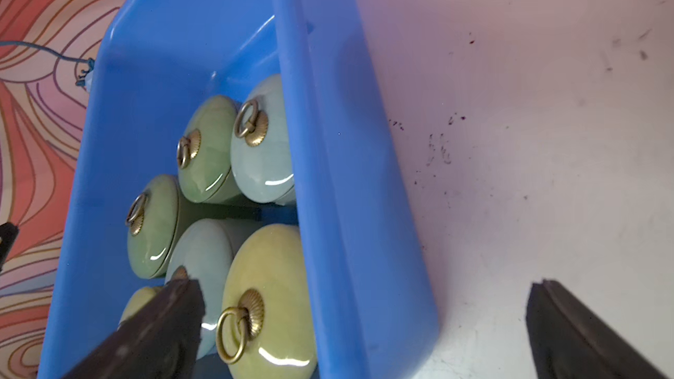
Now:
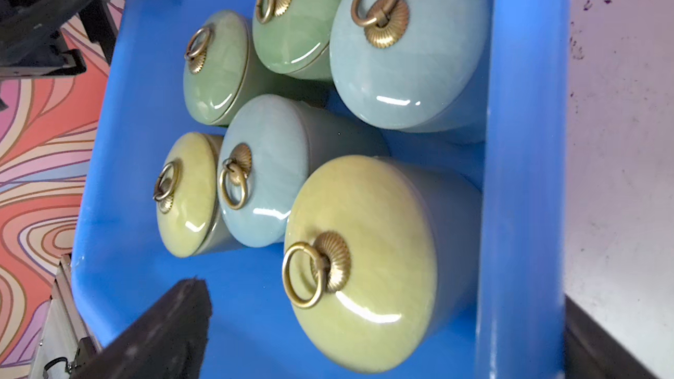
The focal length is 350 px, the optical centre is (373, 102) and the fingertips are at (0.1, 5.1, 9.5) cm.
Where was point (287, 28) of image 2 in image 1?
[200, 163]
